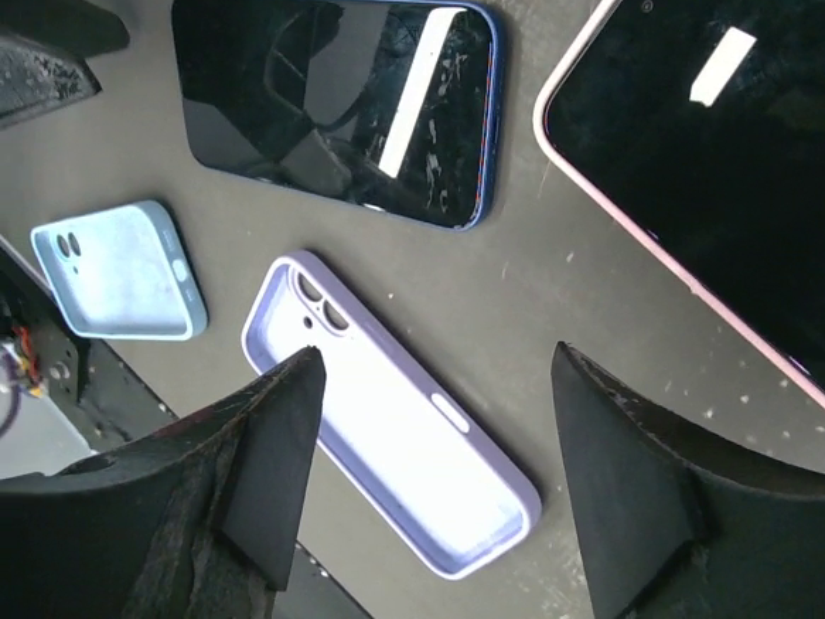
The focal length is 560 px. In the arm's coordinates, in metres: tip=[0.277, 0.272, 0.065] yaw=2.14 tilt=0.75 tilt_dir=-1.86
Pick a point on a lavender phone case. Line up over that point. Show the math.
Lavender phone case: at (413, 452)
Where the gripper would land: (519, 300)
Gap right in the image ≈ -0.048 m
Gap up in the image ≈ -0.082 m
Image right, in the arm's axes = (cos(yaw), sin(yaw)) = (cos(2.14), sin(2.14)) = (-0.539, 0.842)
Image up, in the arm's axes = (-sin(yaw), cos(yaw)) = (-0.842, -0.539)
Move = gap right · image right + gap up · image up = -0.048 · (-0.539, 0.842) + (-0.082) · (-0.842, -0.539) = (0.095, 0.004) m
New position = tip + move = (0.277, 0.272) + (0.095, 0.004) = (0.372, 0.276) m
Distance to move = √(0.095² + 0.004²) = 0.095 m
Lined up to begin with (within 0.02 m)? 0.095 ≥ 0.02, so no
